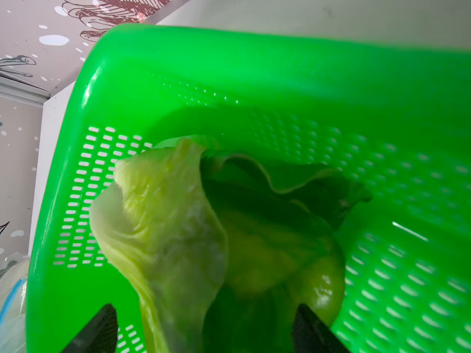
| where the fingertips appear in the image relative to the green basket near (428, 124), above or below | below |
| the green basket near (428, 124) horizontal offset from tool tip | 48 millimetres to the right |
